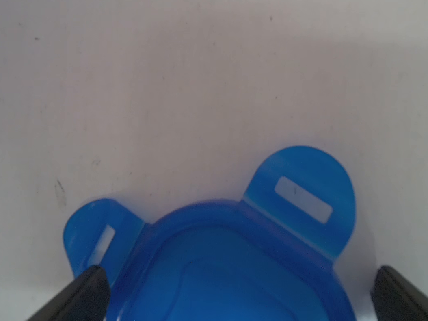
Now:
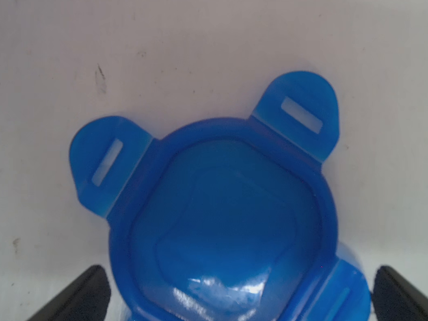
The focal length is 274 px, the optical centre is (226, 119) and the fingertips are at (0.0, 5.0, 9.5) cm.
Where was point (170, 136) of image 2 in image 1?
[160, 222]
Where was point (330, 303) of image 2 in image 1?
out of view
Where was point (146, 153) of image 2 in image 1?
[139, 238]
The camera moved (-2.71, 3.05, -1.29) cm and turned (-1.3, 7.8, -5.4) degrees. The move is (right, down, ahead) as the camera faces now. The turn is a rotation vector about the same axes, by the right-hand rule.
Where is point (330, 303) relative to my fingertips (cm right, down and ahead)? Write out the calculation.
Match in image 1: out of view, so can't triangulate
Depth ~ 10.7 cm
Right of the camera ~ 4.0 cm
Down from the camera ~ 6.7 cm
Offset = (right, down, depth) - fingertips = (4.0, 6.7, 10.7) - (0.0, 5.0, 9.5) = (4.0, 1.7, 1.2) cm
Between the fingers? no
